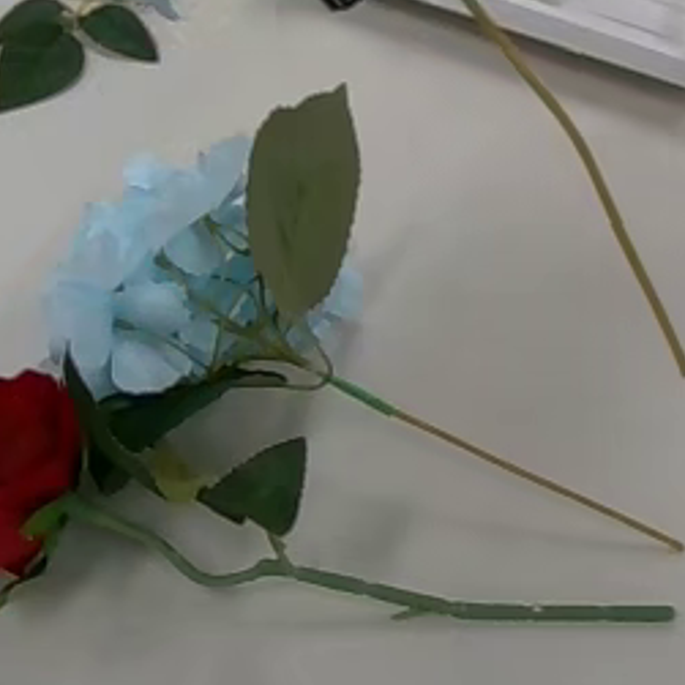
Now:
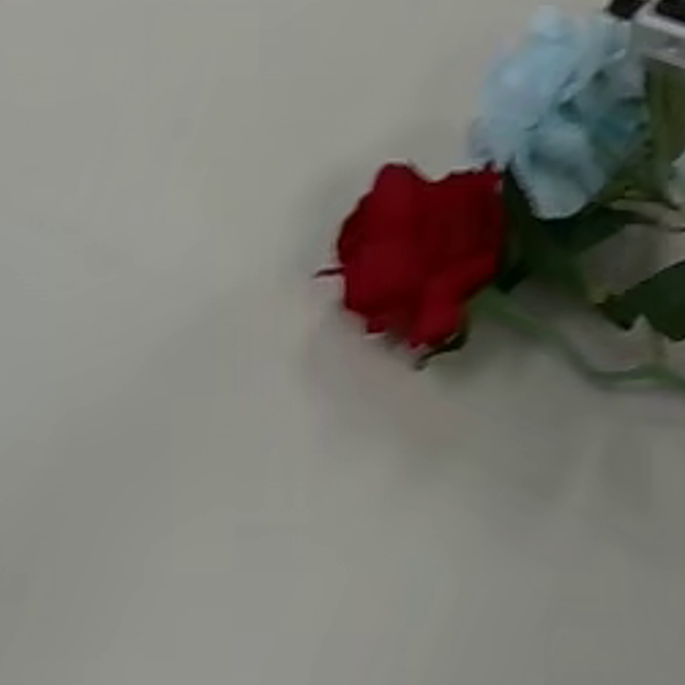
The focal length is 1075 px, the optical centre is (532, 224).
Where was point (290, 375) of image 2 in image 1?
out of view
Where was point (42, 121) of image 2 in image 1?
out of view
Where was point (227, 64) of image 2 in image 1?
out of view
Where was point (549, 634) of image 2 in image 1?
out of view
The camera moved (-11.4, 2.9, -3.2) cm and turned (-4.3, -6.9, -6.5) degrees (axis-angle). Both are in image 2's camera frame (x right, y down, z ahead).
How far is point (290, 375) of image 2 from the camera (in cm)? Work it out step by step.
Same point in image 1: out of view, so can't triangulate
Depth ≈ 44.3 cm
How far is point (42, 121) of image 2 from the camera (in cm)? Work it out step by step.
Same point in image 1: out of view, so can't triangulate
Depth ≈ 50.2 cm
